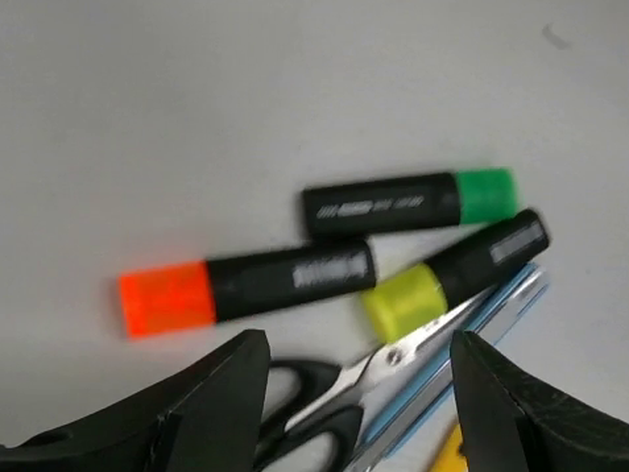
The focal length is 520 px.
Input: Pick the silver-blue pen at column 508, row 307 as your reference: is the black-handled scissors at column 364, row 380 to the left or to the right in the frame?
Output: left
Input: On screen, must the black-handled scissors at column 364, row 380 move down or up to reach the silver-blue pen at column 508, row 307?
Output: up
